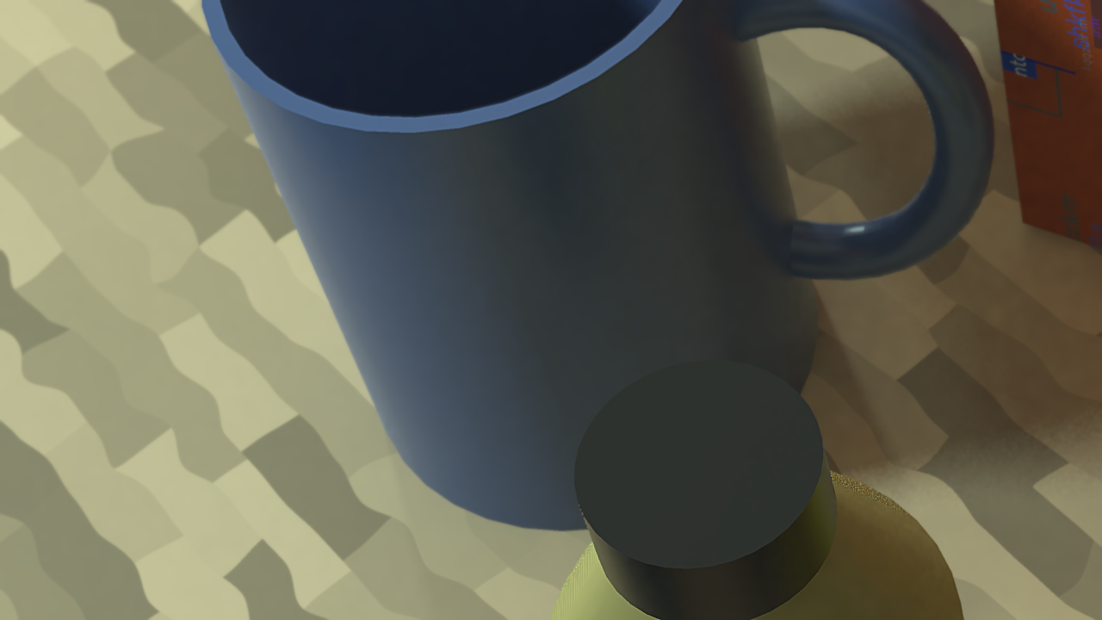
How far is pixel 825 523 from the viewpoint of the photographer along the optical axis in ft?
1.104

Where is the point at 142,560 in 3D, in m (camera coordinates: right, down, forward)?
(-0.074, 0.045, 0.513)

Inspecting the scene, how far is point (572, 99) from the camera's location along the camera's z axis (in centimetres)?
41.5

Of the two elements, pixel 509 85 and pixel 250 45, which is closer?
pixel 250 45

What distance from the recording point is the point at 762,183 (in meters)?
0.465

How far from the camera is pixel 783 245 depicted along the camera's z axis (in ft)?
1.580

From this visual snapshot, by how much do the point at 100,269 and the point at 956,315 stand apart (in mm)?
170

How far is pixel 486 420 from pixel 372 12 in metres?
0.076

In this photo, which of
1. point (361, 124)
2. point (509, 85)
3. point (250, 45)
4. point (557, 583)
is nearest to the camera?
point (361, 124)

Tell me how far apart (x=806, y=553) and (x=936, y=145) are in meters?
0.143

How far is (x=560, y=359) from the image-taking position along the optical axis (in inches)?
18.03

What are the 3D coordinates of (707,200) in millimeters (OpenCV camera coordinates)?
(25, -17, 449)

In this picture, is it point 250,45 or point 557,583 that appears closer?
point 250,45

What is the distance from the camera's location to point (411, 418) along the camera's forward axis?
48.8 cm

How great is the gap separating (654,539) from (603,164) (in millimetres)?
109

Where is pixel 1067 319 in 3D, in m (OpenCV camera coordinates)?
(0.092, 0.002, 0.502)

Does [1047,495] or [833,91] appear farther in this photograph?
[833,91]

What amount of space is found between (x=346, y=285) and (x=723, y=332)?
0.063 meters

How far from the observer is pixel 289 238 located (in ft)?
1.816

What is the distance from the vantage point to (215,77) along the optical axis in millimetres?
585

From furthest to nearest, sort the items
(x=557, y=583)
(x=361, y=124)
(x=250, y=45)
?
(x=557, y=583) > (x=250, y=45) > (x=361, y=124)

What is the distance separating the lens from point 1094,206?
0.500 meters

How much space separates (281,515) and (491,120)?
12.5cm
